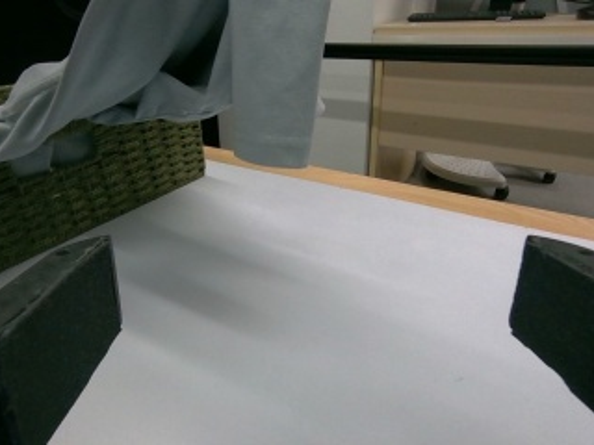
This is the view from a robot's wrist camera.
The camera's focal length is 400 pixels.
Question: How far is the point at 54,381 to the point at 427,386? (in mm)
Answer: Close to 217 mm.

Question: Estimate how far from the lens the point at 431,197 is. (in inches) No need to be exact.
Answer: Depth: 20 in.

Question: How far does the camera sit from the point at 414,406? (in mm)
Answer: 225 mm.

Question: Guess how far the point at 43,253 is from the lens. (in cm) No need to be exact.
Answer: Maybe 37 cm.

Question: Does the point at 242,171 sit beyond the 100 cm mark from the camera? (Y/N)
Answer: N

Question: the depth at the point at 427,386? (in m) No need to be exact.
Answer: The depth is 0.24 m.

